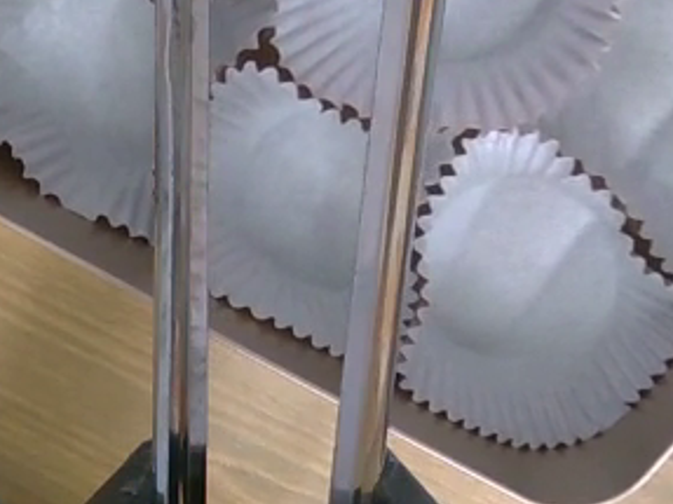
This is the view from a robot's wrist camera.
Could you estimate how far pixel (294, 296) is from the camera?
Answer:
Roughly 21.9 cm from the viewpoint.
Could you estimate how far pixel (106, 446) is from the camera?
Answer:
Roughly 28.1 cm from the viewpoint.
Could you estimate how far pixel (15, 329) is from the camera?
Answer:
Roughly 26.9 cm from the viewpoint.
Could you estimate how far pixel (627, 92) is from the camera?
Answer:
Roughly 22.0 cm from the viewpoint.
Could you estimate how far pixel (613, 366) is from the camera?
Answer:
Roughly 22.3 cm from the viewpoint.
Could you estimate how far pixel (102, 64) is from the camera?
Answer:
Roughly 20.7 cm from the viewpoint.
